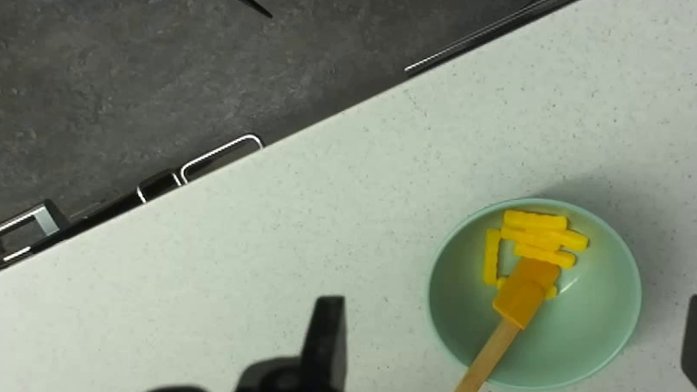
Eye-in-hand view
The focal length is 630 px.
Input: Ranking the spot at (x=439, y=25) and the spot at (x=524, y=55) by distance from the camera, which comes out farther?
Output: the spot at (x=439, y=25)
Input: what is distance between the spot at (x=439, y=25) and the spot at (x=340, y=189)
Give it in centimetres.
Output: 88.8 cm
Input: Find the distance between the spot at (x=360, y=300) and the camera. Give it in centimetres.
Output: 61.2 cm
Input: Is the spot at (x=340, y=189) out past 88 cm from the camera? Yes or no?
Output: no
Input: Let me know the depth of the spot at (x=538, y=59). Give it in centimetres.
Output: 51.3 cm
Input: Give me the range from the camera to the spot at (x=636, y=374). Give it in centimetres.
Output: 57.2 cm
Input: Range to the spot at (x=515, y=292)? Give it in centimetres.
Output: 52.2 cm
